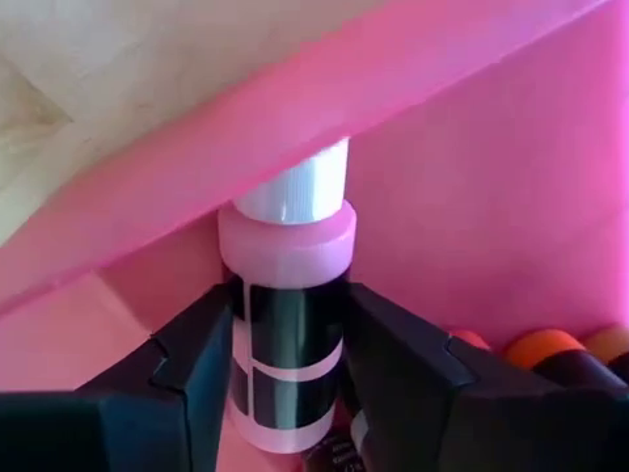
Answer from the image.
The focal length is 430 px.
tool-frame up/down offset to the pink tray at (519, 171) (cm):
up 2.8
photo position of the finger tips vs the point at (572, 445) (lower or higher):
higher
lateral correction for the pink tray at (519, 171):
right
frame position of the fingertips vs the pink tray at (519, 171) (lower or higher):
lower
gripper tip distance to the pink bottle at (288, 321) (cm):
1.5
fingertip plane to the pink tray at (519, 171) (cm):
3.1
